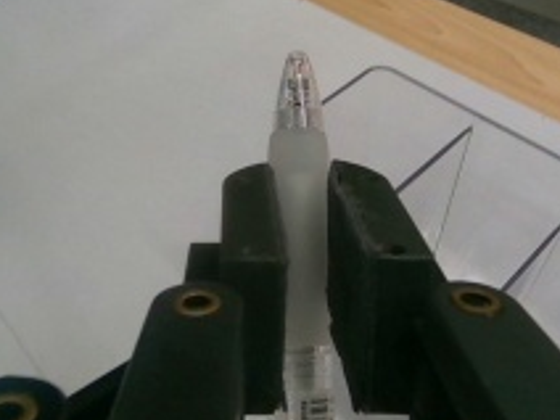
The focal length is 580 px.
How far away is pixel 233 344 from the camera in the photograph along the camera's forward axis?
6.5 cm

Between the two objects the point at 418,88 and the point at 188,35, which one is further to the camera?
the point at 188,35

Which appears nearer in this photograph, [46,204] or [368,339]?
[368,339]

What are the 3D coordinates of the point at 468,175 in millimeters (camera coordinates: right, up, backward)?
(71, 13, -220)

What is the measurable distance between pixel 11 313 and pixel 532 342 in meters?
0.258

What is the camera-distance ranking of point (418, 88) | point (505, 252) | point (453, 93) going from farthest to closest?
1. point (453, 93)
2. point (505, 252)
3. point (418, 88)

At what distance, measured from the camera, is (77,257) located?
28.7 centimetres

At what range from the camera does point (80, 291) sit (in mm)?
275

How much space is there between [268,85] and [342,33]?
7.9 cm

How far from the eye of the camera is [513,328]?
6.9 cm

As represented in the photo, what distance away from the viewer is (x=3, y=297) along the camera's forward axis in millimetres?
273

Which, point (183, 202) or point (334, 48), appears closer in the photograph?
point (183, 202)

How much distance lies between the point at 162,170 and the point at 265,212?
0.246 metres

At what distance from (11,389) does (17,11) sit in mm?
447

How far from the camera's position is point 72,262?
0.286 meters

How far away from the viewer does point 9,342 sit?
25.9 centimetres

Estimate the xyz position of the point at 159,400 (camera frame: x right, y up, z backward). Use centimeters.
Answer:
(-1.2, -1.8, -5.6)

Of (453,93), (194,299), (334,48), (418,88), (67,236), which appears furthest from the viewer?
(334,48)

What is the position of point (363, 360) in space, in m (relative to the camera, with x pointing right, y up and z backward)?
(0.011, -0.020, -0.079)

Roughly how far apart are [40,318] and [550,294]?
8.73 inches

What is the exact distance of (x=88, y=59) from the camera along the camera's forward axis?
0.392m

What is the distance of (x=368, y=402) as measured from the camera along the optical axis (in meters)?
0.081

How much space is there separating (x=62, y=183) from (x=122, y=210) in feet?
0.143
